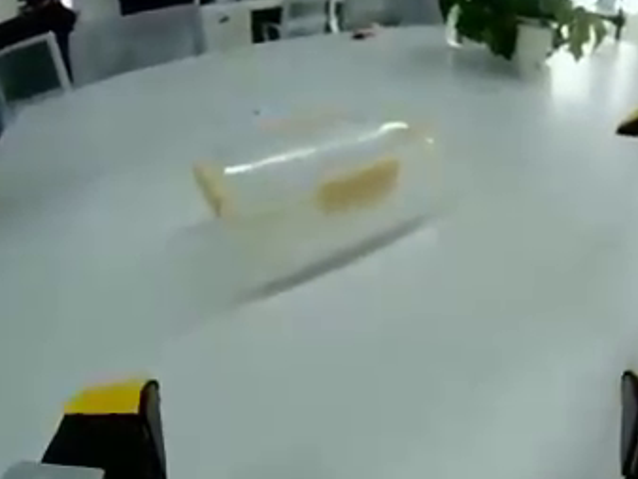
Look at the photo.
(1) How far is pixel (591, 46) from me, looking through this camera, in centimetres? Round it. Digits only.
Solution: 66
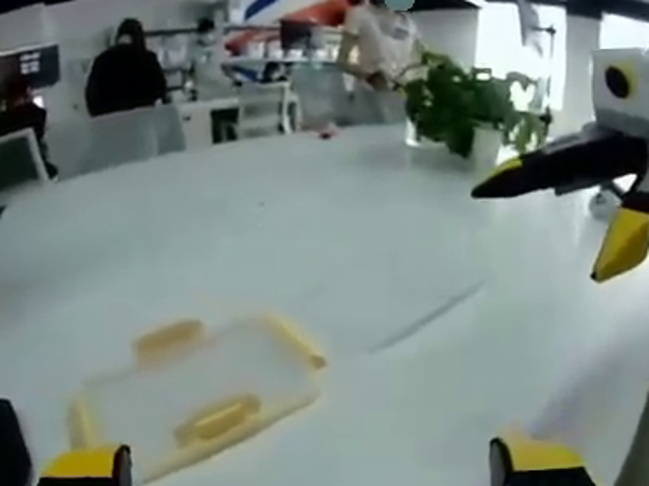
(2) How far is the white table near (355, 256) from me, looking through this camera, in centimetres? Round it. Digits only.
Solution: 45
